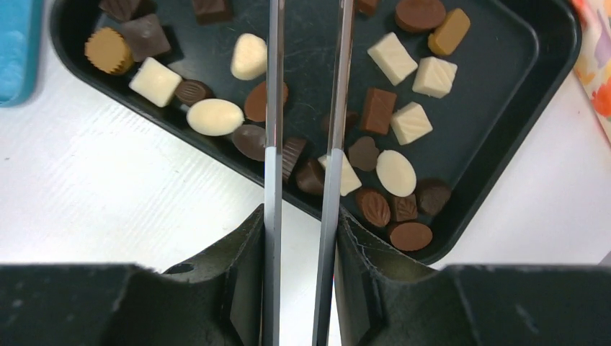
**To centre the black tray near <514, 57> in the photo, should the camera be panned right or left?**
Right

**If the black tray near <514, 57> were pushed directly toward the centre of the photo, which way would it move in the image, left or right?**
Left

